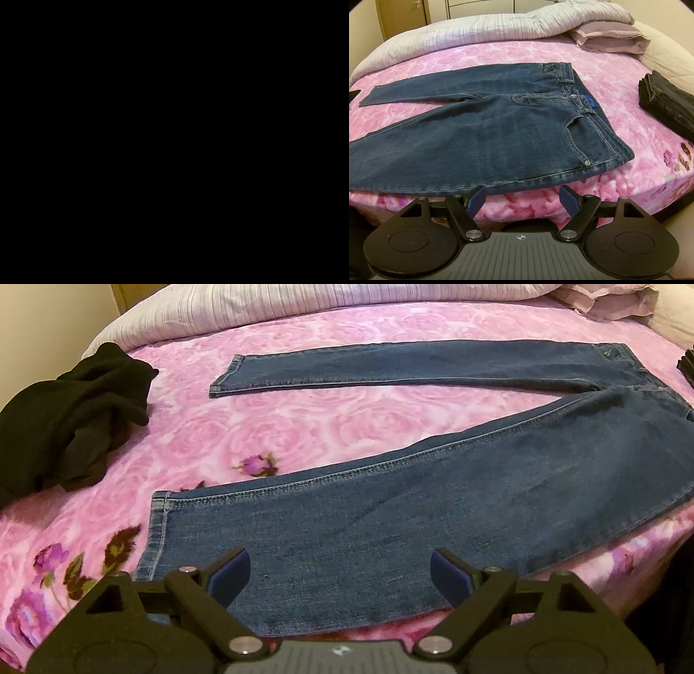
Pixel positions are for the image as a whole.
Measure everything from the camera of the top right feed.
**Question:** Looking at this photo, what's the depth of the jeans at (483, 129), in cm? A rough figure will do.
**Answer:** 31 cm.

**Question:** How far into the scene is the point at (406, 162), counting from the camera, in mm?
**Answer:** 252 mm.

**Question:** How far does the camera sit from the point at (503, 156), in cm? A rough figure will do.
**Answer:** 28 cm.

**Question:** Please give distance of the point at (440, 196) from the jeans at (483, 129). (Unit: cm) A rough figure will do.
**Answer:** 15 cm.

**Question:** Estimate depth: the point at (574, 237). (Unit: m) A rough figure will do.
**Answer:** 0.06 m.

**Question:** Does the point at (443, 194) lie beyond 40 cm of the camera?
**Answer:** No.

